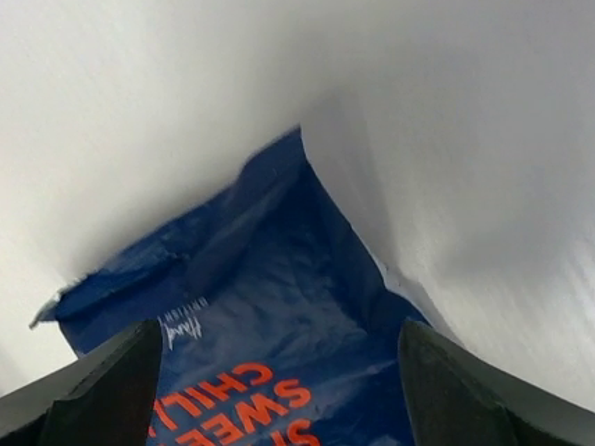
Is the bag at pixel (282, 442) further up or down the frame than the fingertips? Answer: Down.
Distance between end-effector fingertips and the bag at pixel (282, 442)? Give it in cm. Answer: 4.6 cm.
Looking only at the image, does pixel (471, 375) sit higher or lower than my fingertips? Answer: Lower.
